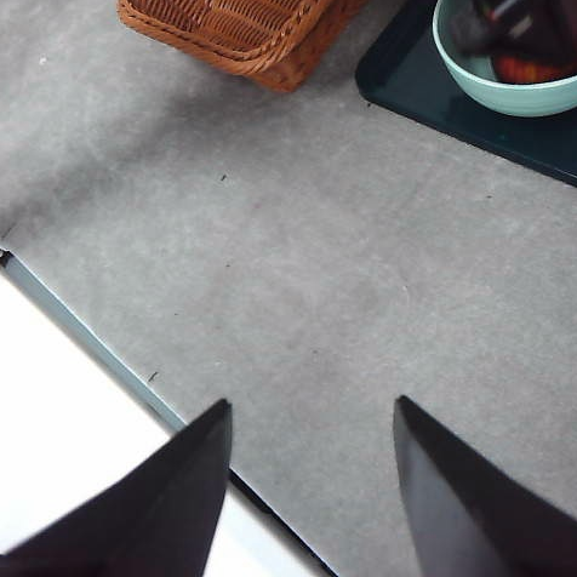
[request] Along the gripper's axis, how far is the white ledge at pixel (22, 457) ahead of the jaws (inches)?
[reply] 8.3 in
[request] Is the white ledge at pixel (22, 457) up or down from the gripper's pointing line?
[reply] Down
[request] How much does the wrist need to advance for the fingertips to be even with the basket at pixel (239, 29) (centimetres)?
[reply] 40.6 cm
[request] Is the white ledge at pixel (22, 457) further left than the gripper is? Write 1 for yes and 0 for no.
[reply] 1
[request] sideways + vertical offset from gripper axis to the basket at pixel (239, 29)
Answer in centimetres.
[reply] Left 6.0 cm / up 10.5 cm
